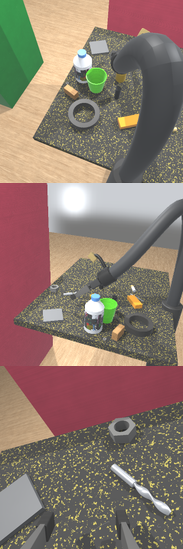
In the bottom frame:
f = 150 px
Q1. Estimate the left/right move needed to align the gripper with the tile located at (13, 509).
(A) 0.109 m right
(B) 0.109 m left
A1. B

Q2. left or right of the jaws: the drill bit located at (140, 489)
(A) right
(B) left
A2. A

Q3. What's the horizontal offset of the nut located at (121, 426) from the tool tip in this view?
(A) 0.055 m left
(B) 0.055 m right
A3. B

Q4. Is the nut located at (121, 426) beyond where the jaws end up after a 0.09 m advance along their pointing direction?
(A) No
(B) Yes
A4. B

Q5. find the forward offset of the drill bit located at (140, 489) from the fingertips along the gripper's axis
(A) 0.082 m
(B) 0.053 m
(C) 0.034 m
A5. C

